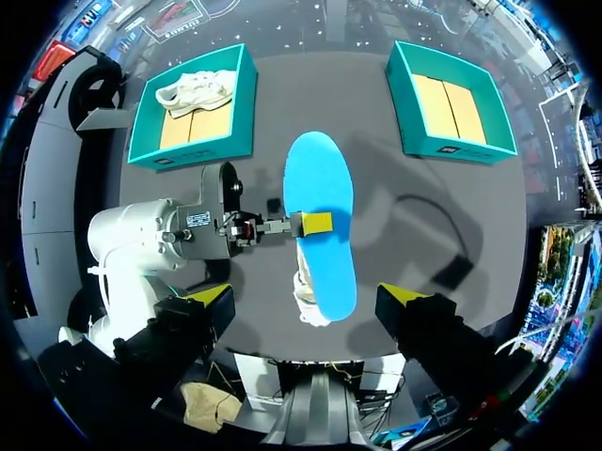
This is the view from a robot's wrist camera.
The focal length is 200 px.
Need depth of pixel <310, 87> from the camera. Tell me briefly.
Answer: The camera sees pixel <310, 87> at a depth of 489 millimetres.
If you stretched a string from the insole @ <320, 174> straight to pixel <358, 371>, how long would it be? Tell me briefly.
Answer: The direct distance between the insole @ <320, 174> and pixel <358, 371> works out to 986 millimetres.
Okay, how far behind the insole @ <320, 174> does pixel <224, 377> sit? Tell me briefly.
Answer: With the insole @ <320, 174> set to zero depth, pixel <224, 377> sits at 1011 millimetres.
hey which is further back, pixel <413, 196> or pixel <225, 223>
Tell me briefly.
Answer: Of pixel <413, 196> and pixel <225, 223>, the more remote from the camera is pixel <413, 196>.
